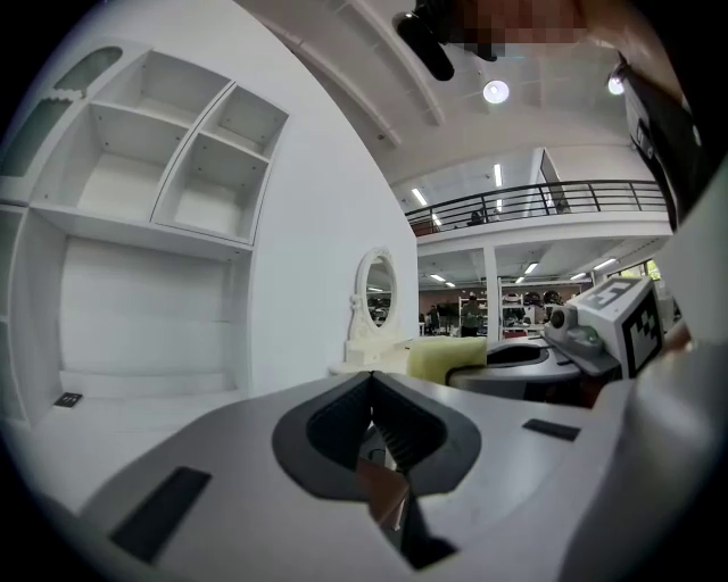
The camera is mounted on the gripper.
The distance between the lens and the cloth at pixel [447, 357] is 0.13 m.
distance from the cloth at pixel [447, 357] to the point at [332, 251] is roughly 0.99 m
Measured from the camera, the point at [494, 272] is 2.93 m away.
The camera sees the point at [501, 264] at a depth of 4.04 m.
Comparing the point at [403, 234] and the point at [238, 359], the more distant object is the point at [403, 234].
From the lens, the point at [422, 149] is about 3.89 m away.
